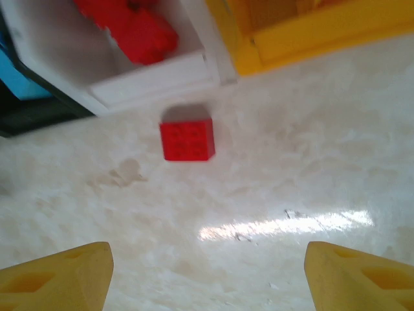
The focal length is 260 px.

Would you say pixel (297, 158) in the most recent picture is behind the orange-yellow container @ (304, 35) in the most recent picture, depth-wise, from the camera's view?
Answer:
Yes
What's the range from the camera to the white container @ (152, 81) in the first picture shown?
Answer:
Around 0.172 m.
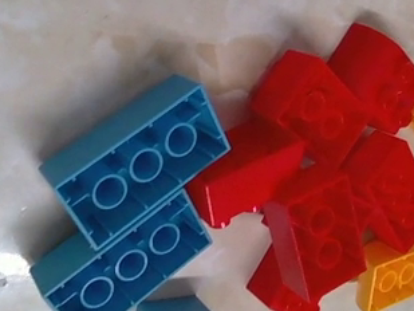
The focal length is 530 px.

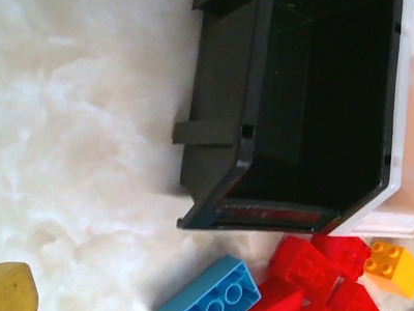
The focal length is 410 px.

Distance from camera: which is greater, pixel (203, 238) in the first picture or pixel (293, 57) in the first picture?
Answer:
The farther one is pixel (203, 238) in the first picture.
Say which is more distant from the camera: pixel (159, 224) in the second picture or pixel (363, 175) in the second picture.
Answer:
That would be pixel (363, 175) in the second picture.
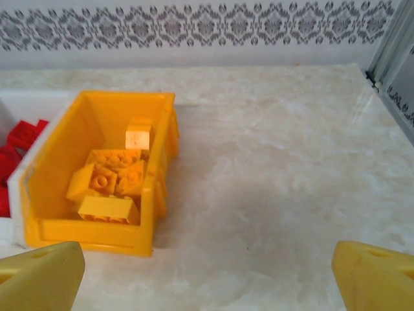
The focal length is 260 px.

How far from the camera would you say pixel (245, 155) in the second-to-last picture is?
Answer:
Roughly 0.198 m.
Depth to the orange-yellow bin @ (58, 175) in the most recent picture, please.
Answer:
It's about 0.266 m away.
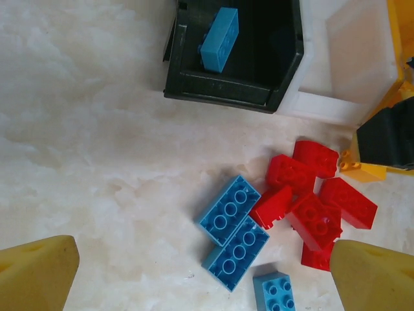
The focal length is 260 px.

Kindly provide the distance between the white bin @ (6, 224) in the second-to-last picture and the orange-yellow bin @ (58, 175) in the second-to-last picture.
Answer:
Roughly 0.061 m.
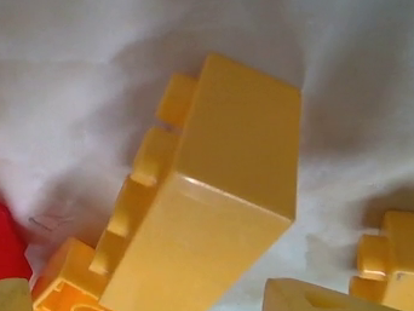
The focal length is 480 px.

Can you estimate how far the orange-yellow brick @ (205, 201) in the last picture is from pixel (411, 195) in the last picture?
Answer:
About 0.056 m apart.
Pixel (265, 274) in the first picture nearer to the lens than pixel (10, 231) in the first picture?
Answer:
Yes
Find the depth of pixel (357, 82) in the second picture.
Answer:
I'd say 0.244 m.
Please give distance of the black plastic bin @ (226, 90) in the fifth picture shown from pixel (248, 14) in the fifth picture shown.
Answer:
Close to 0.142 m.
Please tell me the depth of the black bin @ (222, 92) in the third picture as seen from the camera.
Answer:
Its depth is about 0.225 m.
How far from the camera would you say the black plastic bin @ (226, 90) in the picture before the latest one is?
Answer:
I'd estimate 0.248 m.
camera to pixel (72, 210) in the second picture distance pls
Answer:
It's roughly 0.177 m from the lens.
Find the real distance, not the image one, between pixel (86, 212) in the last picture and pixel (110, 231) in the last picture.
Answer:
Straight line: 0.047 m.
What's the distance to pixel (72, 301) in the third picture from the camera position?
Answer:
Its depth is about 0.236 m.
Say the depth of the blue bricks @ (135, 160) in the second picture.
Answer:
0.194 m.
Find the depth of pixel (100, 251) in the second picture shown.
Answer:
That's 0.188 m.
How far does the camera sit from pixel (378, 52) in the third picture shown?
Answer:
Approximately 0.267 m.
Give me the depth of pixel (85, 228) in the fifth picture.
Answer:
Estimated at 0.221 m.
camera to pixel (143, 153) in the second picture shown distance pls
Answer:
0.192 m, roughly.
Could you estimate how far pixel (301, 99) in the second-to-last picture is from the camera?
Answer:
Roughly 0.270 m.
